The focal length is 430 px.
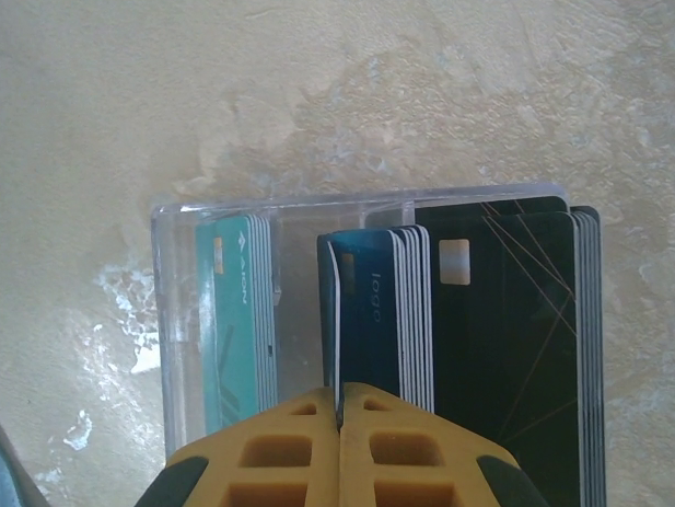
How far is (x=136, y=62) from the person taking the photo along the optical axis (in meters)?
0.157

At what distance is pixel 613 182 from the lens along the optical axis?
0.156m

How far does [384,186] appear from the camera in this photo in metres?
0.157

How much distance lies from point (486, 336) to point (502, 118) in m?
0.092

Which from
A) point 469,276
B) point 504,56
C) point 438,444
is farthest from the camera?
point 504,56

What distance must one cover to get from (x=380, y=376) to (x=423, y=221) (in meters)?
0.038

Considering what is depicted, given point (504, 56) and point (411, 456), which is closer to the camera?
point (411, 456)

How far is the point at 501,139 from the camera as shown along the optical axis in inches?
6.15

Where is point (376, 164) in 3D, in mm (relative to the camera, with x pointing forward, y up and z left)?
(157, 32, -14)

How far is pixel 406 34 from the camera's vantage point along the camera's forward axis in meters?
0.155

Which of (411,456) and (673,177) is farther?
(673,177)

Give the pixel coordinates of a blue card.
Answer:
(334, 319)

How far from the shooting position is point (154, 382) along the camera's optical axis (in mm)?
161

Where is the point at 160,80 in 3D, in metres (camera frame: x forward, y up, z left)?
(0.157, 0.064, 0.065)

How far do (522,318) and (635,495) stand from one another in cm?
11.8

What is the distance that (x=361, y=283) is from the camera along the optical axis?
0.101 metres

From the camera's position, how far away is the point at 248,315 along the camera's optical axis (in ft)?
0.352

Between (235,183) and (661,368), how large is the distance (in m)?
0.172
